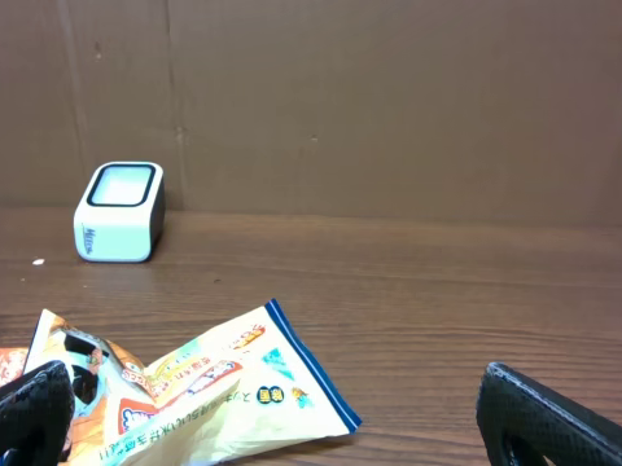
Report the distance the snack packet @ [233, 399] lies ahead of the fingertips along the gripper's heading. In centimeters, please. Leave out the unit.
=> 12.8
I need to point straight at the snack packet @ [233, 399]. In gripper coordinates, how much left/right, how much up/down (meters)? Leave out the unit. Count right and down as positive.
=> -0.025, 0.139
